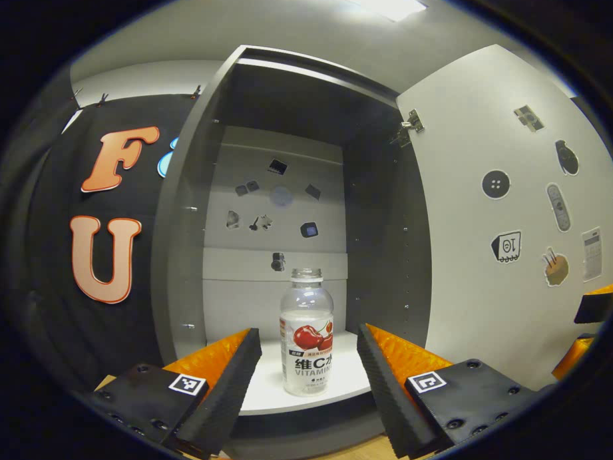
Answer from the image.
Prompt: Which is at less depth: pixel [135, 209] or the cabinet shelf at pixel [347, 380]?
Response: Pretty sure it's the cabinet shelf at pixel [347, 380].

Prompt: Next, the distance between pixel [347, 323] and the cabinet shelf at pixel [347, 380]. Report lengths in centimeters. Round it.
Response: That's roughly 26 centimeters.

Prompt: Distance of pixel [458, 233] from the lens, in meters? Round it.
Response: It's 0.25 meters away.

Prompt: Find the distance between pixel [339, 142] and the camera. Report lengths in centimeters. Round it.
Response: Around 57 centimeters.

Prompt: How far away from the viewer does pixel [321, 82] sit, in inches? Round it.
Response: 12 inches or so.

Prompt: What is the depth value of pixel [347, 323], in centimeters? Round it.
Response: Estimated at 49 centimeters.

